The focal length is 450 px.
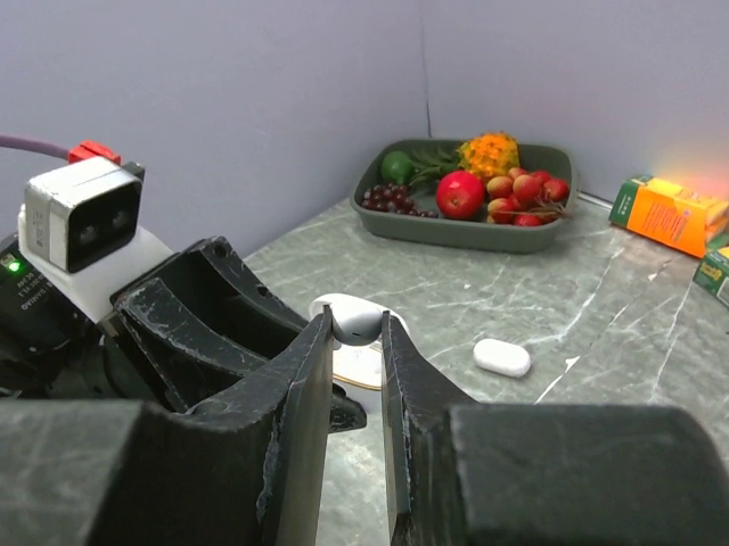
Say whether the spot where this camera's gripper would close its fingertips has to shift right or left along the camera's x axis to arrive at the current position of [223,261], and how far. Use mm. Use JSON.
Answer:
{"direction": "left", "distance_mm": 76}

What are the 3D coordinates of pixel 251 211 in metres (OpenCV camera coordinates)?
(-0.213, -0.104, 0.784)

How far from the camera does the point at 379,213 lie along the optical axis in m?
0.713

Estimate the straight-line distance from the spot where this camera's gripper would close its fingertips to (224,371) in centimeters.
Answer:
8.9

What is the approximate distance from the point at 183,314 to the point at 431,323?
43.7 cm

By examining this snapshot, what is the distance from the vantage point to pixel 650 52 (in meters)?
0.602

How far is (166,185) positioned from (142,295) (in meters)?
0.530

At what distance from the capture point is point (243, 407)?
0.246 feet

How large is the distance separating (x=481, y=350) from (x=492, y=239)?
0.197m

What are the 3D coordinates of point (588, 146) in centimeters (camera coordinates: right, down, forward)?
(36.2, -20.9, 74.8)

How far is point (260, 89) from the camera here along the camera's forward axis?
69.9 centimetres

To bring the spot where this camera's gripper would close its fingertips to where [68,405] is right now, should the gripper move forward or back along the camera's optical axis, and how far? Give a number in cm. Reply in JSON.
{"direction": "back", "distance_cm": 11.5}

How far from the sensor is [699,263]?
1.909ft

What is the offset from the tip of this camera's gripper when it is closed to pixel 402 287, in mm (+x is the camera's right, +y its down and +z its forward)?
(50, 7, 521)

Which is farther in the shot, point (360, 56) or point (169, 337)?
point (360, 56)

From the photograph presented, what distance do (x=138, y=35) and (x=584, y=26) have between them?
61.5cm

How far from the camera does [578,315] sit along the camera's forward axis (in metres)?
0.587

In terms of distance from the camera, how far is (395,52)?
839mm

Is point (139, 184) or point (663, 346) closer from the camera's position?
point (139, 184)

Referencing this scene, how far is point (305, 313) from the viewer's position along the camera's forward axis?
2.163 feet

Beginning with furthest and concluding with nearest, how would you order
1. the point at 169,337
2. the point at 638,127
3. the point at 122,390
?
the point at 638,127 → the point at 122,390 → the point at 169,337

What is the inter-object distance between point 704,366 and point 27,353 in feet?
2.075

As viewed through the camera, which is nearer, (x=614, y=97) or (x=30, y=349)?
(x=30, y=349)

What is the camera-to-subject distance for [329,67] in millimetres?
762

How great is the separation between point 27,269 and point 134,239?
6.2 centimetres

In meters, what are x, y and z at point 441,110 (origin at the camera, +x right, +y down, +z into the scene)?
(0.144, -0.336, 0.941)

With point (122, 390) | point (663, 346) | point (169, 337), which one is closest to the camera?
point (169, 337)
